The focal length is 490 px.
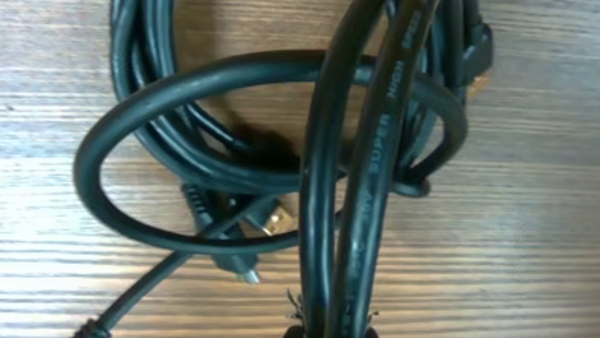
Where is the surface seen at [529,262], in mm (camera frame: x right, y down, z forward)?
(114, 47, 236)

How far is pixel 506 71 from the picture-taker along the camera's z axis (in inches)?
7.28

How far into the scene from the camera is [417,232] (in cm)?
22.1

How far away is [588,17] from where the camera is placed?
0.579 ft

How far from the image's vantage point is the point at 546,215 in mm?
222

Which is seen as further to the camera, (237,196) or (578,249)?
(578,249)

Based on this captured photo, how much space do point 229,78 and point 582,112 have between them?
0.542 ft

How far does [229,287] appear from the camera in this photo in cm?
22.7

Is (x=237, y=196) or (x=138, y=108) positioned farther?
(x=237, y=196)

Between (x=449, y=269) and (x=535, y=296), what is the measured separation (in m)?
0.056

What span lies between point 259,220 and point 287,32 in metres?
0.074

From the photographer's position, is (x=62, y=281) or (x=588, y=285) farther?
(x=588, y=285)

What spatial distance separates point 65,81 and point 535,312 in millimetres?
247

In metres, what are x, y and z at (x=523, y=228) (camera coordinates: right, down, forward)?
(0.106, 0.028, 0.225)

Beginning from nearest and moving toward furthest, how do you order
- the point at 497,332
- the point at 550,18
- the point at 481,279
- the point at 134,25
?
the point at 134,25
the point at 550,18
the point at 481,279
the point at 497,332

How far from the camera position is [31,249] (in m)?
0.208

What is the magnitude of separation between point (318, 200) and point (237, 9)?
11.2 cm

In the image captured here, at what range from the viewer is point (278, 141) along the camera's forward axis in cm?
19.2

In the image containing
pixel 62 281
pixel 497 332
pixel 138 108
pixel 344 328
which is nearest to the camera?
pixel 344 328

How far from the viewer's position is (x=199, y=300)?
23.0 centimetres

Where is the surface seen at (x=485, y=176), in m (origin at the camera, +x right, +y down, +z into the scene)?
(0.081, 0.003, 0.208)

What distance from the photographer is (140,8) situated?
15.2 cm

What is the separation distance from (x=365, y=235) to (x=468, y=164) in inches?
5.88
